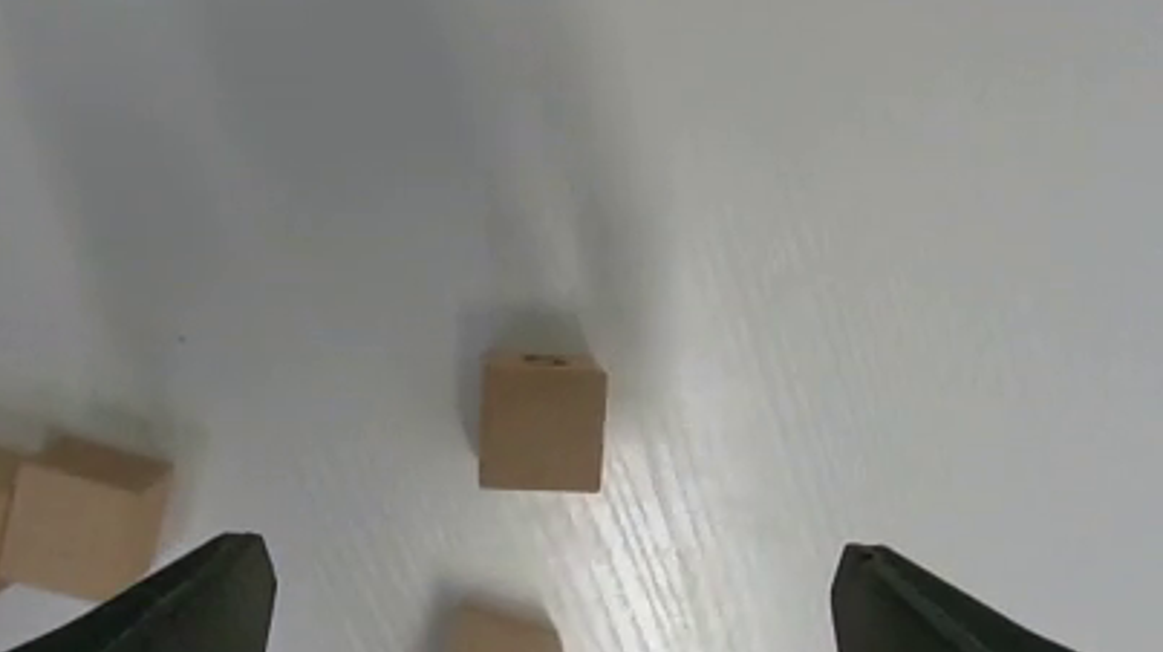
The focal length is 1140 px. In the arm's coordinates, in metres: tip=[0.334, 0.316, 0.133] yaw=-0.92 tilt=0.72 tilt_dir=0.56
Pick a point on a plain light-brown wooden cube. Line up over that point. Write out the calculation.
Plain light-brown wooden cube: pixel (90, 500)
Where the gripper would land: (504, 429)
Error right in the picture ≈ -0.098 m
Error up in the picture ≈ -0.016 m
Picture right, in the arm's axes = (cos(yaw), sin(yaw)) = (cos(-0.92), sin(-0.92)) = (0.606, -0.796)
Picture up, in the arm's axes = (-sin(yaw), cos(yaw)) = (0.796, 0.606)
Move = error right × picture right + error up × picture up = -0.098 × (0.606, -0.796) + (-0.016) × (0.796, 0.606) = (-0.072, 0.068) m
New position = tip + move = (0.334, 0.316) + (-0.072, 0.068) = (0.262, 0.384) m
Length of the move = √((-0.072)² + 0.068²) = 0.099 m
Already lined up (within 0.02 m)? 0.099 ≥ 0.02, so no
